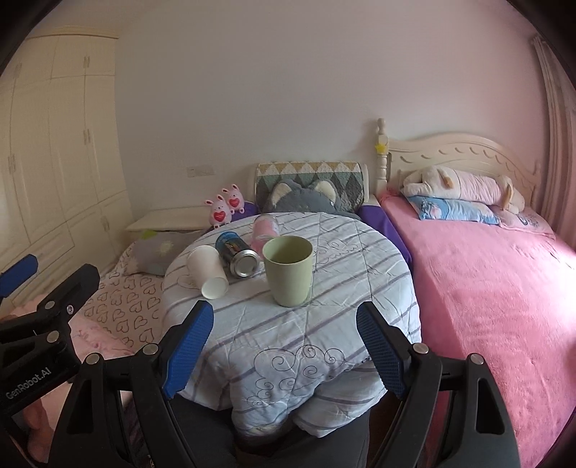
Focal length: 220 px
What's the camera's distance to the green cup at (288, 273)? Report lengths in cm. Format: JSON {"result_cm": 31.8}
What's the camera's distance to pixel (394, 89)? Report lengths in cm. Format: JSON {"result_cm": 104.9}
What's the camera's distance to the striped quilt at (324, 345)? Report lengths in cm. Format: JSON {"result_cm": 29.0}
